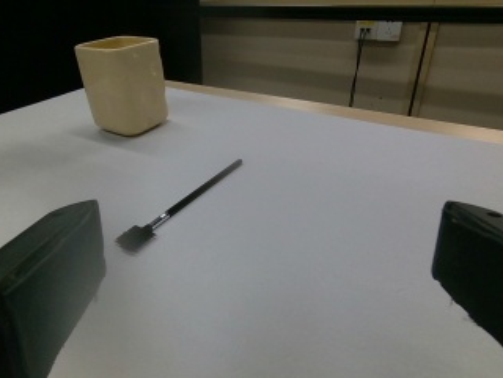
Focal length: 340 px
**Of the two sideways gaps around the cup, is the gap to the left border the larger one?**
no

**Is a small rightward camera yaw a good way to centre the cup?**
no

